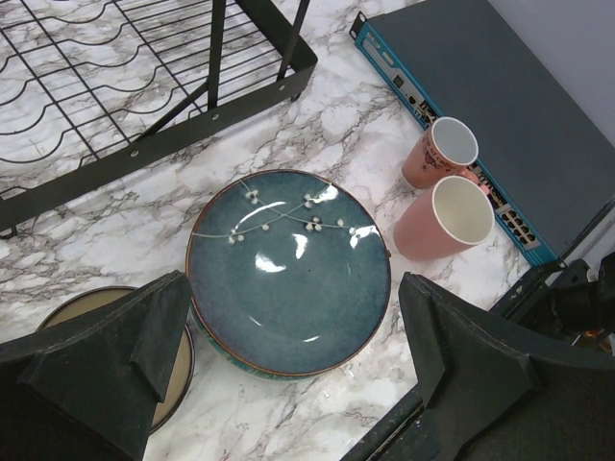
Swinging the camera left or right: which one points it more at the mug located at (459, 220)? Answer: Right
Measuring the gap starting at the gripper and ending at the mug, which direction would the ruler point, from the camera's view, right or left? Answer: Right
